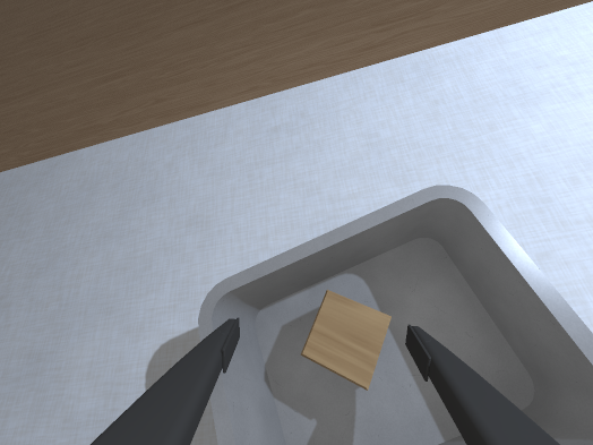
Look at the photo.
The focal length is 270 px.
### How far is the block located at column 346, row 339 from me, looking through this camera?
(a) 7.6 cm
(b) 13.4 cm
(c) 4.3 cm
b

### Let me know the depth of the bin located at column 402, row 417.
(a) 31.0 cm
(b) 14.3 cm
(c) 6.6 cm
b

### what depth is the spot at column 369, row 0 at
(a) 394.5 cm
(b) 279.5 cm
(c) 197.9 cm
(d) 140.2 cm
d

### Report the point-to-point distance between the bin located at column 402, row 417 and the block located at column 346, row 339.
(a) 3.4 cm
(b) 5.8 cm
b

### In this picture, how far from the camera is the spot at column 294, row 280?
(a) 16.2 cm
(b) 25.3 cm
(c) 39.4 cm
a

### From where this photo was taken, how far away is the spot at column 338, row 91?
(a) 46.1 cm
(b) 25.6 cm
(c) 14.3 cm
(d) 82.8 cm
b

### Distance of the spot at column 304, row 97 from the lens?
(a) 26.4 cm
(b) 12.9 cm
a

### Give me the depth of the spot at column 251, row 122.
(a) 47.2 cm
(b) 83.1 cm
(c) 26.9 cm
c

